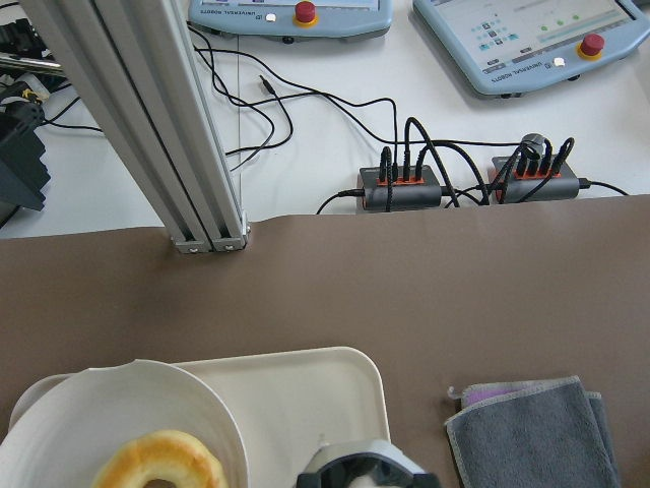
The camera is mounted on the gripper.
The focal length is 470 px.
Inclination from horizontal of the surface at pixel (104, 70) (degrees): 86
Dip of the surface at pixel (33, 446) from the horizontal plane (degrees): 45
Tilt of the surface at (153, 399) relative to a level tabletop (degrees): 19
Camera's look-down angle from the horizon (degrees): 67
